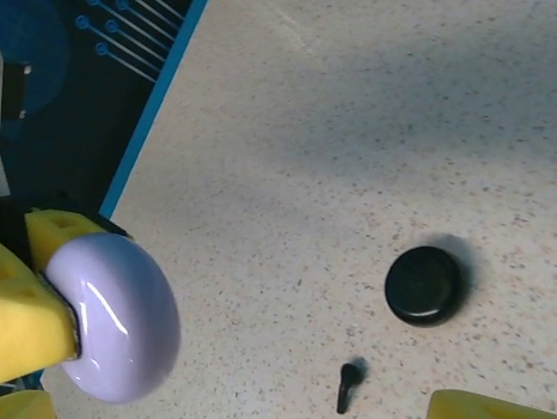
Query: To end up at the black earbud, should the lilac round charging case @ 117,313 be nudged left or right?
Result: right
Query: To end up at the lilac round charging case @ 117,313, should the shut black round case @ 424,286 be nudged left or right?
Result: left
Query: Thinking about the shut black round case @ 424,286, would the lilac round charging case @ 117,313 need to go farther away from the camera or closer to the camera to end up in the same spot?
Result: farther
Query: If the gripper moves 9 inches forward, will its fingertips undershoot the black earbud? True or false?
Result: false
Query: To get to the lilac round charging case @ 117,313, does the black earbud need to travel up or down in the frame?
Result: up
